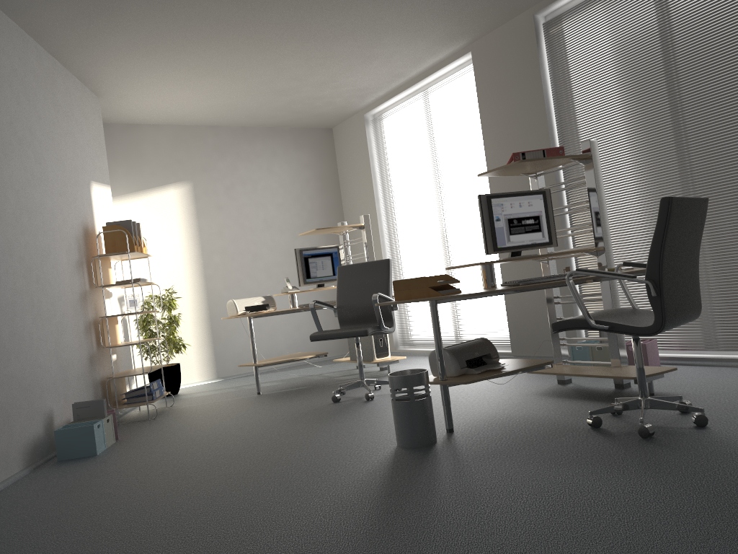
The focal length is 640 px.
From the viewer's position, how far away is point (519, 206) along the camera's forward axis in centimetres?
401

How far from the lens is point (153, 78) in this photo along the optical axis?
19.2 ft

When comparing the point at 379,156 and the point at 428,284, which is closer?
the point at 428,284

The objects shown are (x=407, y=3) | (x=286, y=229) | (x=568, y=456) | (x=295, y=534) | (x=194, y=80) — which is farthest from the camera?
(x=286, y=229)

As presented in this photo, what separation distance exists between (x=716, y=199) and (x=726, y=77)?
79 cm

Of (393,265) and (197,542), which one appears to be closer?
(197,542)

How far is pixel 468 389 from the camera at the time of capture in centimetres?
465

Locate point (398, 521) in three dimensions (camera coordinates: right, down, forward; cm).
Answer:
(10, 85, 223)

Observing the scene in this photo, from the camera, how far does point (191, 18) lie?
15.6 feet

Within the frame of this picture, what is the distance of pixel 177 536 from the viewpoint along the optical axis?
7.80 ft

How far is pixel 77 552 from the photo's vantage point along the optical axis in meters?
2.34

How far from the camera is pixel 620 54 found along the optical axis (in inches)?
188

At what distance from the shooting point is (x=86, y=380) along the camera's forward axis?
16.2 feet

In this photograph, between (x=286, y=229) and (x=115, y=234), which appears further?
(x=286, y=229)

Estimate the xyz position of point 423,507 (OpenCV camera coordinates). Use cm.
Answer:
(20, 84, 234)

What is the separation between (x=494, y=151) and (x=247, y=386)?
3.36m

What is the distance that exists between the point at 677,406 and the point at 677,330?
1.82 meters

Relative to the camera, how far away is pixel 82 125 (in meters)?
5.61

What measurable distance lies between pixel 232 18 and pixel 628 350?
3.81m

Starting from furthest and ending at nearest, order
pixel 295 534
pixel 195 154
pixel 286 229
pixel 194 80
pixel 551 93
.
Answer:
pixel 286 229 → pixel 195 154 → pixel 194 80 → pixel 551 93 → pixel 295 534

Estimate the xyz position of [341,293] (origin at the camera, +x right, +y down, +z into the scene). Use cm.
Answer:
(-23, 14, 529)

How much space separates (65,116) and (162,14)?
4.20ft

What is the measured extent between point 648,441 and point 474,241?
392cm
